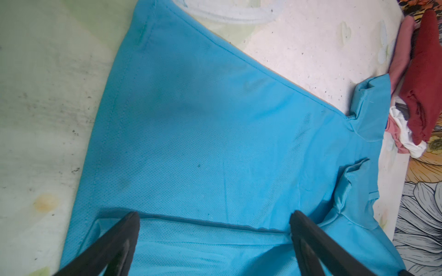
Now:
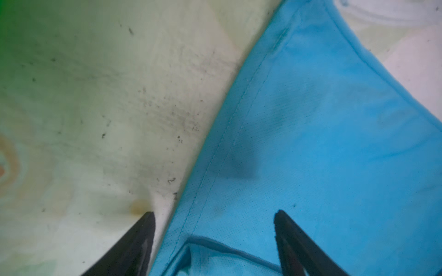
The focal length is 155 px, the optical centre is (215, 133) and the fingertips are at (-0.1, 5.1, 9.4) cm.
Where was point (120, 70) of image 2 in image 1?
out of view
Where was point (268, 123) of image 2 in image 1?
[151, 100]
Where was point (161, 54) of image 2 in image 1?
[37, 63]
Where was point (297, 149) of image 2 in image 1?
[185, 119]
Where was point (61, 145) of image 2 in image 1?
out of view
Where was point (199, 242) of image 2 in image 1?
[110, 216]
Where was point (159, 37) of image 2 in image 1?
[32, 49]
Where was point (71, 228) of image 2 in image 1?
out of view
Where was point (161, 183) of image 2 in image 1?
[64, 175]
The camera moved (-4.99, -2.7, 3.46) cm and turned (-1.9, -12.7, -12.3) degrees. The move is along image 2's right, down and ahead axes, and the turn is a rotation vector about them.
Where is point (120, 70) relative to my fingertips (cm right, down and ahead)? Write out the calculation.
Same point in image 1: out of view, so can't triangulate
Estimated depth ≈ 8.4 cm
Right of the camera ≈ -5.1 cm
Down from the camera ≈ -3.2 cm
From the fingertips = (right, down, depth) - fingertips = (-5.1, -3.2, 8.4) - (-0.1, 5.1, 9.4) = (-5.0, -8.3, -1.0) cm
Between the fingers? no
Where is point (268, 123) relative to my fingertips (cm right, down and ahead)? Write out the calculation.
Same point in image 1: (151, 100)
Lens distortion: small
With the camera's turn undone = (151, 100) rotated by (1.9, 12.7, 12.3) degrees = (196, 88)
Disparity in x = 196 - 268 = -72 px
Pixels from centre = 196 - 215 = -19 px
Depth = (focal length * move right - pixels from centre * move ahead) / disparity = (155 * (-4.99) - (-19) * 3.46) / (-72) = (-773.45 - (-65.74)) / (-72) = -707.71 / (-72) = 9.8 cm
Right of the camera = (x - centre x) * depth / focal length = (268 - 215) * 9.8 / 155 = 3.4 cm
Down from the camera = (y - centre y) * depth / focal length = (123 - 133) * 9.8 / 155 = -0.6 cm
From the fingertips = (right, down, depth) - fingertips = (3.4, -0.6, 9.8) - (-0.1, 5.1, 9.4) = (3.5, -5.7, 0.4) cm
Between the fingers? no
